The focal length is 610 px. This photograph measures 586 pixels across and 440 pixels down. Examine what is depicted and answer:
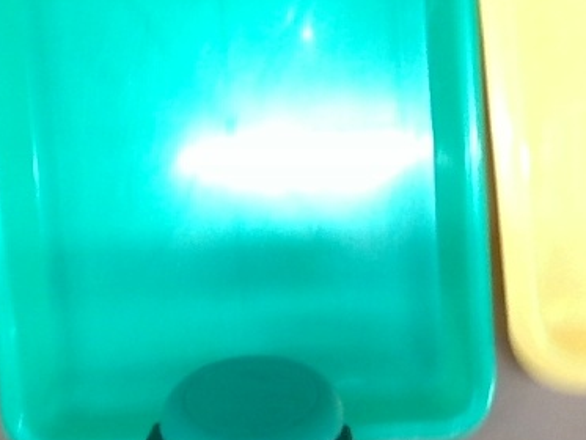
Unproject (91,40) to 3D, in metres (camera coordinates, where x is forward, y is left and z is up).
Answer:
(0.323, 0.106, 0.095)

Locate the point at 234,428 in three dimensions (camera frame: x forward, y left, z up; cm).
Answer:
(12.1, 1.2, -4.2)

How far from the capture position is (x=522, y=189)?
0.296 meters

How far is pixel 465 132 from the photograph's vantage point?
11.93 inches

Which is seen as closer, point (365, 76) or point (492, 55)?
point (492, 55)

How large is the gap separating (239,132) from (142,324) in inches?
4.55

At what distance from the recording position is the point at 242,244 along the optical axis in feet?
1.067

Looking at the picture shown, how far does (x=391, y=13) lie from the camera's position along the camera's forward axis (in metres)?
0.320

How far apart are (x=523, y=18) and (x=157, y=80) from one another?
194 mm

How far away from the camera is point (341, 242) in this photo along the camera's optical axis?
1.063ft

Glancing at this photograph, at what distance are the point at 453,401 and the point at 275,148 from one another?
0.161 m

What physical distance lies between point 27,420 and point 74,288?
7.1 centimetres

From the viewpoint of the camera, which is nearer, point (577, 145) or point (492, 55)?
point (492, 55)

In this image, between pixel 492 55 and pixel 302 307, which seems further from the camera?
pixel 302 307

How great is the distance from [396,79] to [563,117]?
0.295ft

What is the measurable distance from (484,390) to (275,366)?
196 millimetres

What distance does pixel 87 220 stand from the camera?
32.6cm

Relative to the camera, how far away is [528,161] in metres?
0.321

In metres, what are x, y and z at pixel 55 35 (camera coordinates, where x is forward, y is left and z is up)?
(0.323, 0.125, 0.097)

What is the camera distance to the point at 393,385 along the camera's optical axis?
32.5 centimetres

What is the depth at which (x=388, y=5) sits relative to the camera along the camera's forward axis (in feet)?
1.049
